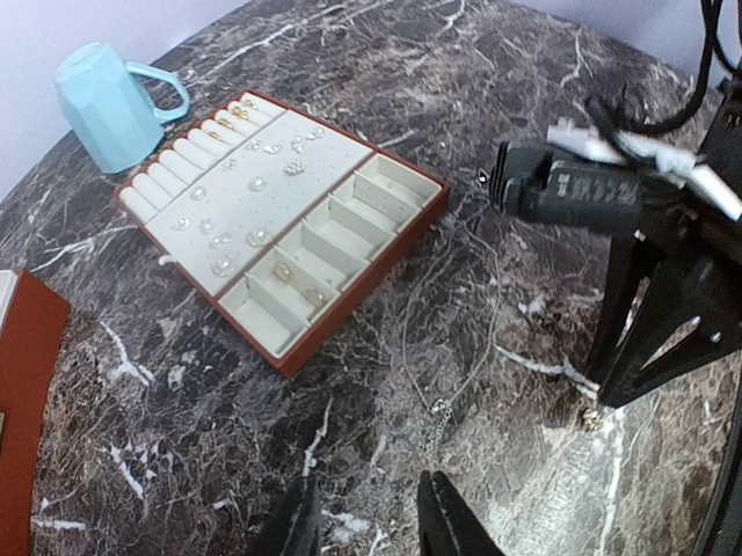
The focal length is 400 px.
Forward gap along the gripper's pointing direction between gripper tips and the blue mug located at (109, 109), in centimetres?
24.3 centimetres
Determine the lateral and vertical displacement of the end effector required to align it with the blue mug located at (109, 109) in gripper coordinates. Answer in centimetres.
Left by 21.9 centimetres / up by 11.0 centimetres
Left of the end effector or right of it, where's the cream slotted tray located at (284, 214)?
Left
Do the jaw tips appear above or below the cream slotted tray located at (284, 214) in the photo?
Below
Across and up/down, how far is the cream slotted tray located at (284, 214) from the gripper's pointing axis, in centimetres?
Left by 5.2 centimetres / up by 2.4 centimetres
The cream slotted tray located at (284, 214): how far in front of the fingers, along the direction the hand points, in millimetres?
179 millimetres
